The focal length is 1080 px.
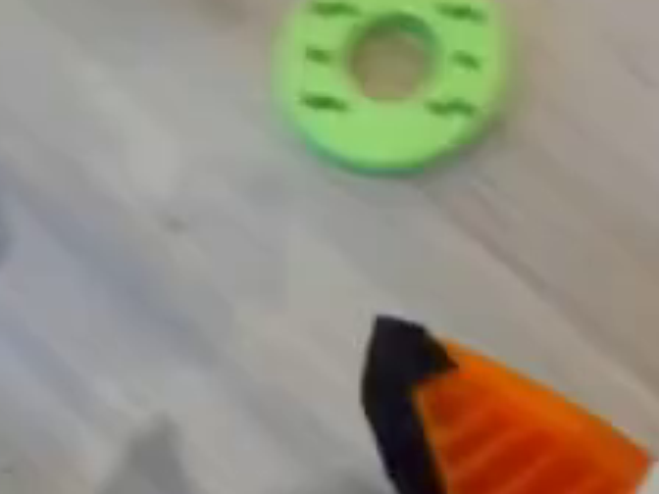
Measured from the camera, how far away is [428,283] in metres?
0.450

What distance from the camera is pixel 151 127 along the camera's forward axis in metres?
0.456

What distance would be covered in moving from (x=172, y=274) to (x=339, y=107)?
0.314ft

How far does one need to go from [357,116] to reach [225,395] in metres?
0.124

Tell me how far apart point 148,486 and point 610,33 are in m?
0.261

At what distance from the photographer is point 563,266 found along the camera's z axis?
45.3 cm

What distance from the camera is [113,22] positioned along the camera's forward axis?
0.463 metres

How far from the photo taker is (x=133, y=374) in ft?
1.446

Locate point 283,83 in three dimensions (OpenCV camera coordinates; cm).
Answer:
(-1.9, -6.6, 44.2)

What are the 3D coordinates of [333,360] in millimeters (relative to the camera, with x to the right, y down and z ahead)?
(1, 46, 444)

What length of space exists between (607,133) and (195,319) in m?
0.179

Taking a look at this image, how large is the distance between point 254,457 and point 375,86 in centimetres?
16.0

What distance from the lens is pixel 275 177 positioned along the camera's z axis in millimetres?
454

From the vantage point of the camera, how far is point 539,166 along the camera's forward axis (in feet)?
1.503

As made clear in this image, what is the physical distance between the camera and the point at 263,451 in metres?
0.438

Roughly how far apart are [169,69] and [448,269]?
0.470 ft

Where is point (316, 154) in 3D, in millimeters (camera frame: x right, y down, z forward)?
(-7, -38, 456)

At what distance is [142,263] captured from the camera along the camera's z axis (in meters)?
0.448
